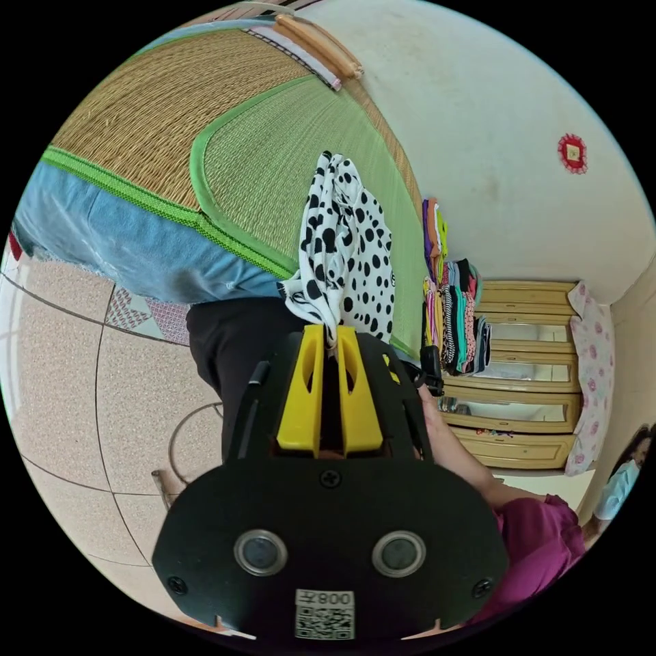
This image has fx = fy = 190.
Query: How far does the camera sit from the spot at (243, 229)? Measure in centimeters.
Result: Close to 22.9 cm.
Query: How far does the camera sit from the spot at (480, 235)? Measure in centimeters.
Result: Close to 151.7 cm.
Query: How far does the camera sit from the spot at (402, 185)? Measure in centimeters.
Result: Close to 91.8 cm.
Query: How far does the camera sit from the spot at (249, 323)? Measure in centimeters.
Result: Close to 30.1 cm.
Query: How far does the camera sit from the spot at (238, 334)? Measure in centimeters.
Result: Close to 29.5 cm.
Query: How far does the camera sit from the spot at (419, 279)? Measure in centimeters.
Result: Close to 114.4 cm.
